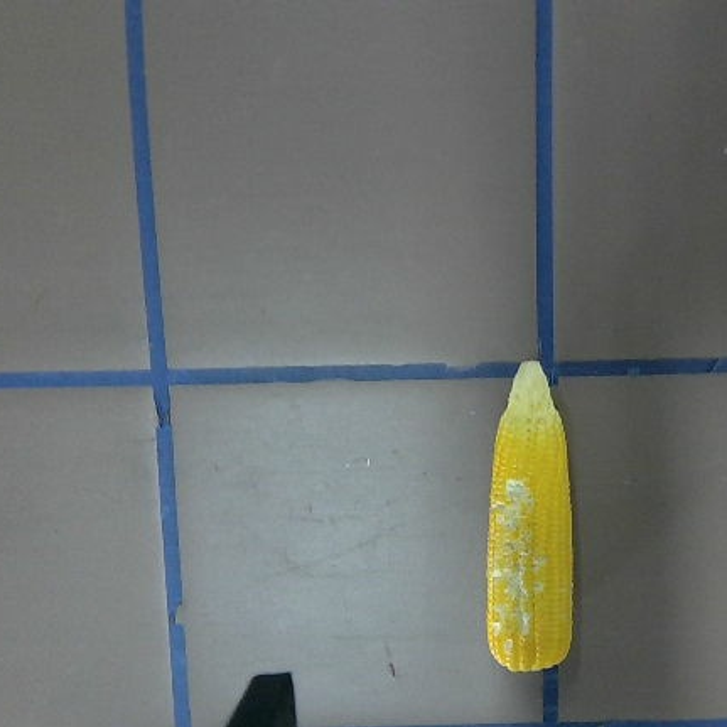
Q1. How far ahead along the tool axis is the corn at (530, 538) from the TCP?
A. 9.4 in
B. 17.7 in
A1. A.

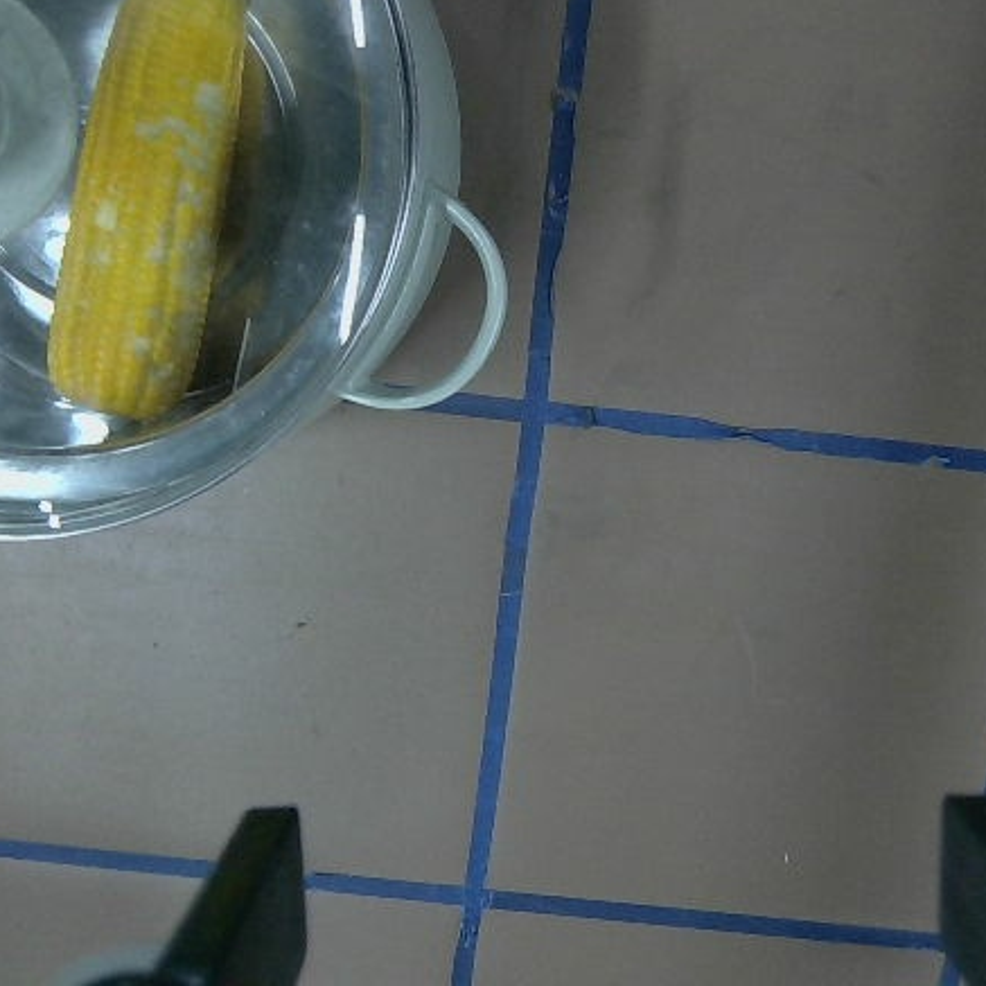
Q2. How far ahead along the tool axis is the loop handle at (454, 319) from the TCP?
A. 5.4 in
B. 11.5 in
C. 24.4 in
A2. B.

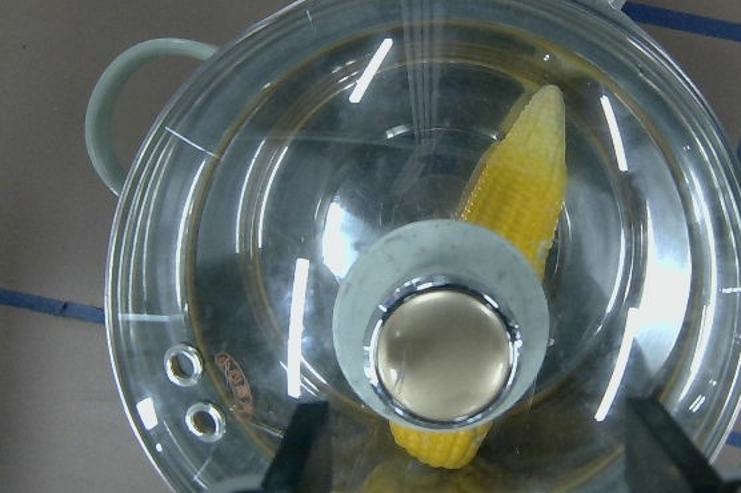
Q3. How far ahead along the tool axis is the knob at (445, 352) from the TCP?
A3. 0.5 in

